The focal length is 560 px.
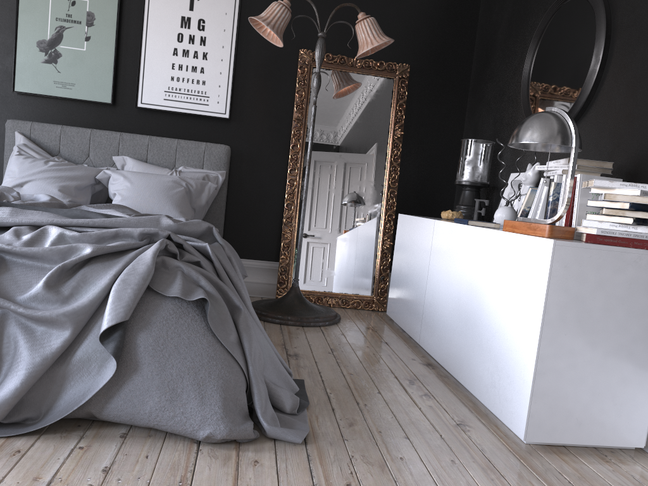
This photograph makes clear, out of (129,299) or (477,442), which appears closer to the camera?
(129,299)

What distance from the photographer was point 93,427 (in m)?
2.11

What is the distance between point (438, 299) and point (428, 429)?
1.16 m

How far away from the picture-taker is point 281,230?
5.02 m

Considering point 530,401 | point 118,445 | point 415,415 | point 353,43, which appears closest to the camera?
point 118,445

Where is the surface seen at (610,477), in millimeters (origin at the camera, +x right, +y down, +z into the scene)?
(1109, 864, 2173)

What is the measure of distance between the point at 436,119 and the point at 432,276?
6.63 ft

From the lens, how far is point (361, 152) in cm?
494

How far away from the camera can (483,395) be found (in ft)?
8.96

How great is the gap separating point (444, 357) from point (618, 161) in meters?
1.41

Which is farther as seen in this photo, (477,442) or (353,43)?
(353,43)

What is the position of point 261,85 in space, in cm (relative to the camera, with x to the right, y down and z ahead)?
(-55, -146, 486)

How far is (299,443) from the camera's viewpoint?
2147 millimetres

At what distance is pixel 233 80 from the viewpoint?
4.77 meters

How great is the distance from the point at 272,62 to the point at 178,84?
0.82 meters

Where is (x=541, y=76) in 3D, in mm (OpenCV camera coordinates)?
(1448, -1186, 3738)

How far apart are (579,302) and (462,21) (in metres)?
3.56

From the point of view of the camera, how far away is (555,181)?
9.28 ft

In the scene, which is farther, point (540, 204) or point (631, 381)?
point (540, 204)

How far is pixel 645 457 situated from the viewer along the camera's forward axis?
2.40 metres

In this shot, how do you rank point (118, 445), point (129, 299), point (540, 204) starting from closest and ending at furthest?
point (118, 445)
point (129, 299)
point (540, 204)

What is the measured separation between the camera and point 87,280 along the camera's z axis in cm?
220

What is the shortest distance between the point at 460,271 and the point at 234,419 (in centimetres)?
163
